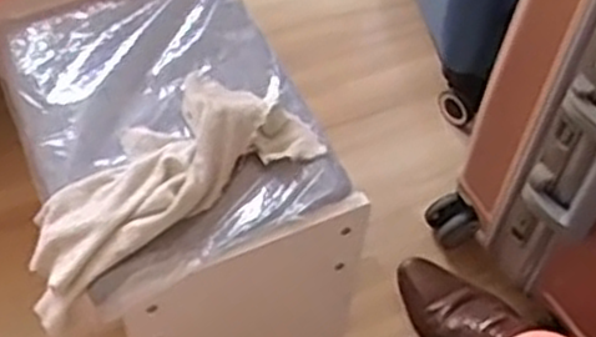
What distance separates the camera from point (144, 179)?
0.739 meters

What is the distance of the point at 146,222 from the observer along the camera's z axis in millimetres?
703

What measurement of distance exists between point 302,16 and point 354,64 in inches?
7.29

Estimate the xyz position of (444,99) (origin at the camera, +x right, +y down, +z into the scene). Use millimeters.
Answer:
(210, -99, 1302)

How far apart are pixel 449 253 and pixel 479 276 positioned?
0.051 metres

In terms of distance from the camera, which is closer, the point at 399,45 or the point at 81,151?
the point at 81,151

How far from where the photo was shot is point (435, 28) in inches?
48.91

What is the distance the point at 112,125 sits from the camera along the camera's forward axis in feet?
2.585

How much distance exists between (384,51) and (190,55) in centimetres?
74.0

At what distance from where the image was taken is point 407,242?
1.145 meters

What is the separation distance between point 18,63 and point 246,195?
10.08 inches

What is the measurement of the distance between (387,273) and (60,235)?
0.508m

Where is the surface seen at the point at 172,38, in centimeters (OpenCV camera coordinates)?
(-11.9, -12.3, 85.0)

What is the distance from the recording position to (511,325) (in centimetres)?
104.0

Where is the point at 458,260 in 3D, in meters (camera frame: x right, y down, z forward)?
(0.202, 0.115, 1.151)

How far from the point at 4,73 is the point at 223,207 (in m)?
0.260

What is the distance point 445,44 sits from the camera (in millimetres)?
1223

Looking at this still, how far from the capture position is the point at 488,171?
102.9cm

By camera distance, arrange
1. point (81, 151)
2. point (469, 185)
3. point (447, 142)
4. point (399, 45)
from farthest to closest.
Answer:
point (399, 45) → point (447, 142) → point (469, 185) → point (81, 151)

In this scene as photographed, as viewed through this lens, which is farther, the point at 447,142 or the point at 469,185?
the point at 447,142

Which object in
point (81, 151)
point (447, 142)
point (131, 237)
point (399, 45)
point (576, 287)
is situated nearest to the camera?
point (131, 237)

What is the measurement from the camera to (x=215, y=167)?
0.741m

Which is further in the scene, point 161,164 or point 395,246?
point 395,246
